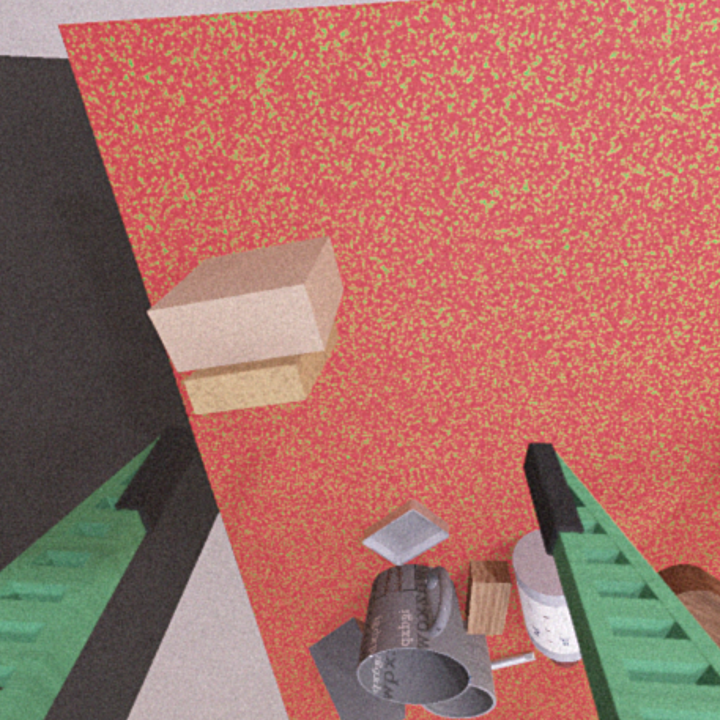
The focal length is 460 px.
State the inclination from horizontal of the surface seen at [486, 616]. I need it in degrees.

0

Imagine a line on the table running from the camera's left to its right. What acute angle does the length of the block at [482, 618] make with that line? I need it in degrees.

87

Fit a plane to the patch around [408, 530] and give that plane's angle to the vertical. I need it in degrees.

90

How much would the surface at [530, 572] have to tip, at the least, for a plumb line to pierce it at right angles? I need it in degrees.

90

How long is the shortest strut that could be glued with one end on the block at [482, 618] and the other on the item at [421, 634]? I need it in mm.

8

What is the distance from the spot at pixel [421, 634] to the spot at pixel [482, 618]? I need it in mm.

89

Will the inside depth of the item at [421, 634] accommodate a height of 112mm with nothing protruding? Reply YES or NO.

NO

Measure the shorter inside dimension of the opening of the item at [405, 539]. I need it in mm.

43

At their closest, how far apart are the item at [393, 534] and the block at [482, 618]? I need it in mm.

47

